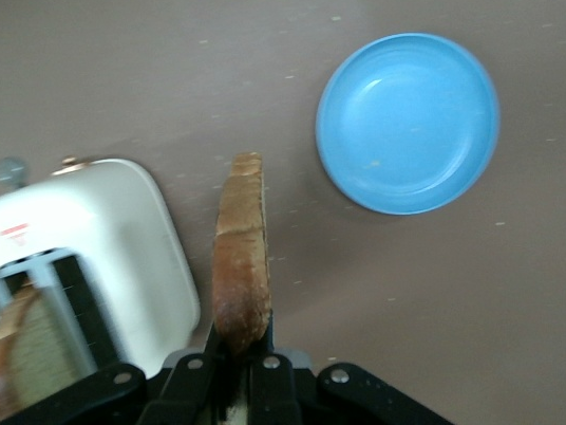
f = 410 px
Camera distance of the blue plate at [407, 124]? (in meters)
0.465 meters.
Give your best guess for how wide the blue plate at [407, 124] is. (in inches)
8.0 inches.
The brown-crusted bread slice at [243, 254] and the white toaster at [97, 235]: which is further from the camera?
The white toaster.
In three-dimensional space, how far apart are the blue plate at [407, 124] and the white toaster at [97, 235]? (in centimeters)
34.2 centimeters.
